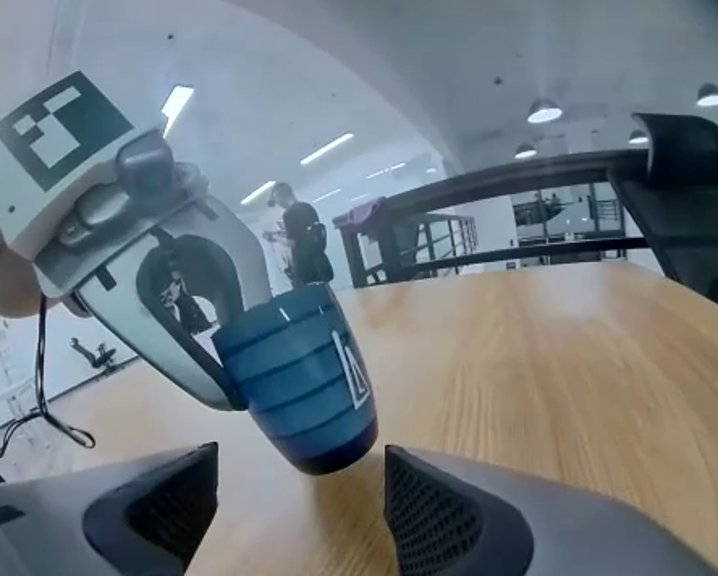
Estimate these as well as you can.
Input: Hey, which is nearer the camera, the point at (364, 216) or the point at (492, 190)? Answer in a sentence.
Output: Comparing the point at (364, 216) with the point at (492, 190), the nearer to the camera is the point at (492, 190).
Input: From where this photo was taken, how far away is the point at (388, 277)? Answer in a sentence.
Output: Along the camera's viewing axis, the point at (388, 277) is 0.893 meters out.
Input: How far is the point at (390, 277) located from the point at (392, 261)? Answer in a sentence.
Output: Taking depth into account, the point at (390, 277) and the point at (392, 261) are 0.057 meters apart.
